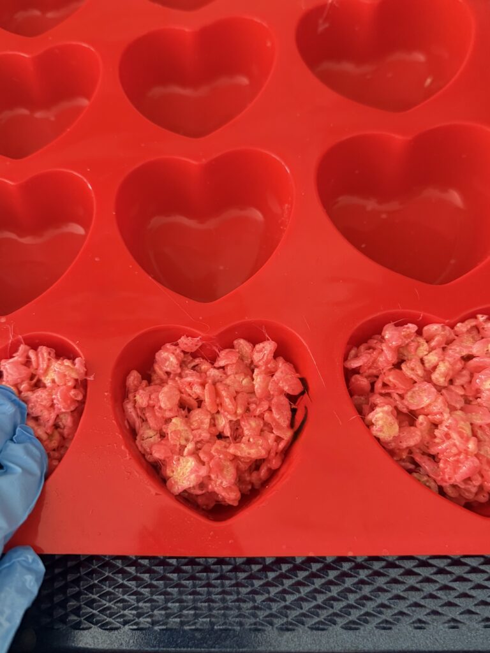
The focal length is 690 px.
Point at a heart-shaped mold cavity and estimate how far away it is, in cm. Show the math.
Location: (212, 343)
Endpoints: (113, 374), (305, 411)
Apparent span = √((305 − 113)² + (411 − 374)²) = 196 px
Real span ≈ 6.1 cm
Distance = focal length × real span ÷ apparent span = 690 × 6.1 ÷ 196 = 21.5 cm
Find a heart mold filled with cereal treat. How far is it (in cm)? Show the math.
Location: (213, 410)
Endpoints: (113, 397), (303, 423)
Apparent span = √((303 − 113)² + (423 − 397)²) = 192 px
Real span ≈ 5.8 cm
Distance = focal length × real span ÷ apparent span = 690 × 5.8 ÷ 192 = 20.8 cm
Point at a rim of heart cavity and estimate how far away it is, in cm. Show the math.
Location: (205, 219)
Endpoints: (124, 238), (292, 199)
Apparent span = √((292 − 124)² + (238 − 199)²) = 172 px
Real span ≈ 6.3 cm
Distance = focal length × real span ÷ apparent span = 690 × 6.3 ÷ 172 = 25.3 cm
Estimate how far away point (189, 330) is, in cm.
21.5
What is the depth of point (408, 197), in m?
0.26
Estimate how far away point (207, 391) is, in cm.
20.6
